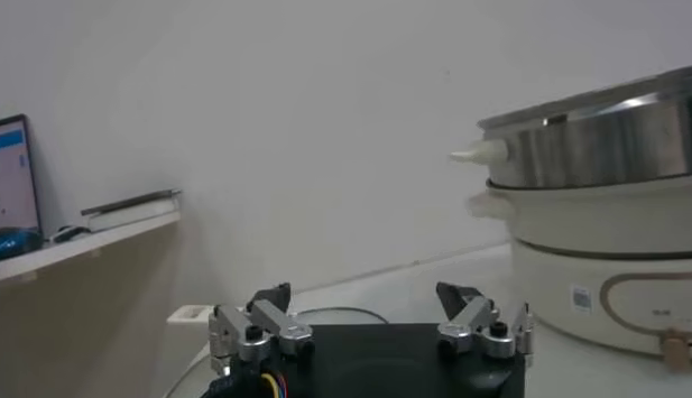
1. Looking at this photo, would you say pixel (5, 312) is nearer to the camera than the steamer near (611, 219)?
nope
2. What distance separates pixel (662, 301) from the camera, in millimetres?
270 mm
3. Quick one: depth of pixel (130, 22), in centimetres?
68.5 cm
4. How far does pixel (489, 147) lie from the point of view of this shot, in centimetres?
36.5 cm
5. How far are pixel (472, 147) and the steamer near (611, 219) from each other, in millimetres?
142 mm
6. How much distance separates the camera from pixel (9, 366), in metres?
0.810 m
